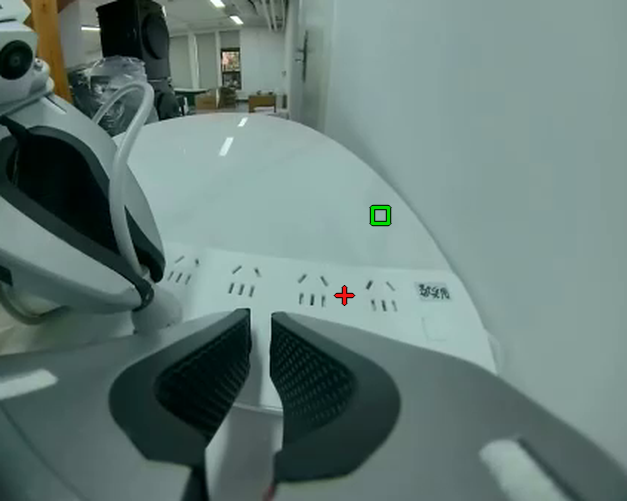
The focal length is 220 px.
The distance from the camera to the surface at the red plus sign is 14.5 centimeters.
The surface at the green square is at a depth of 26.2 centimeters.
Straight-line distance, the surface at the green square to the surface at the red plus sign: 14.7 centimeters.
